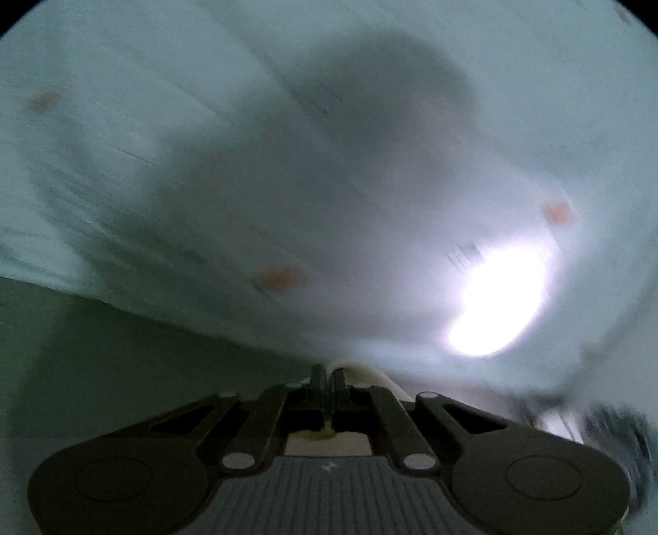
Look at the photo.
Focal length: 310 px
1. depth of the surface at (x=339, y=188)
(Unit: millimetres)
I'd say 383 mm.
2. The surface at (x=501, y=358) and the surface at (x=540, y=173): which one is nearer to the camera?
The surface at (x=540, y=173) is closer.
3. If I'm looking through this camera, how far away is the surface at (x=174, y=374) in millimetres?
Roughly 380 mm.
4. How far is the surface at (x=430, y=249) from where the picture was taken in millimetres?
Somewhere near 455 mm.
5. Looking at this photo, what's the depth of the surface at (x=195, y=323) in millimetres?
471 mm.
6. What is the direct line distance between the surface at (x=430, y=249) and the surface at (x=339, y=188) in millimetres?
Looks like 174 mm.
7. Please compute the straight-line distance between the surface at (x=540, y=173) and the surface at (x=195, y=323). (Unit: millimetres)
It's about 617 mm.
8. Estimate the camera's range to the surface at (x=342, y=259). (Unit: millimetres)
The surface at (x=342, y=259) sits about 445 mm away.
